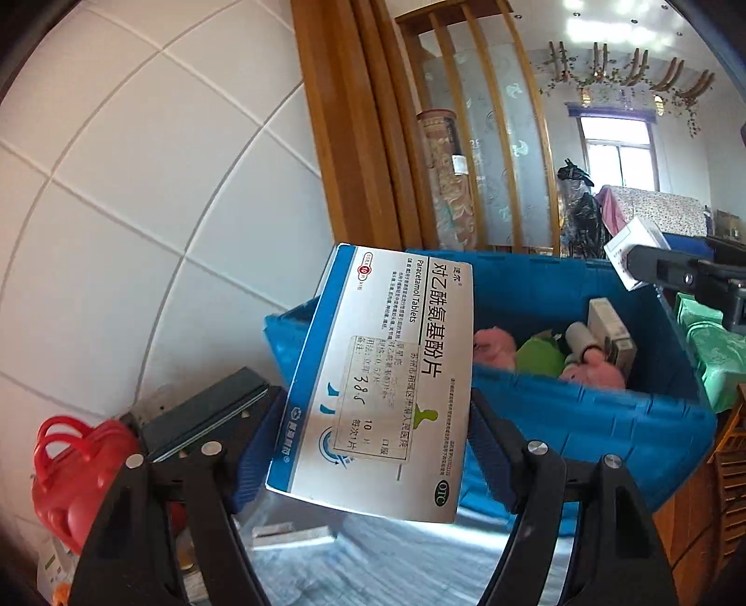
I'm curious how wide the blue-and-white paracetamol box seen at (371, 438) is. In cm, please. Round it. 7 cm
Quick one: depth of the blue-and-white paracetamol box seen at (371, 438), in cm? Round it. 10 cm
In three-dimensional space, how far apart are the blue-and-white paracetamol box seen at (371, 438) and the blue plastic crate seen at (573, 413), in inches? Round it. 6 in
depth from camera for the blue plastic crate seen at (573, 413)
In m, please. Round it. 0.16 m
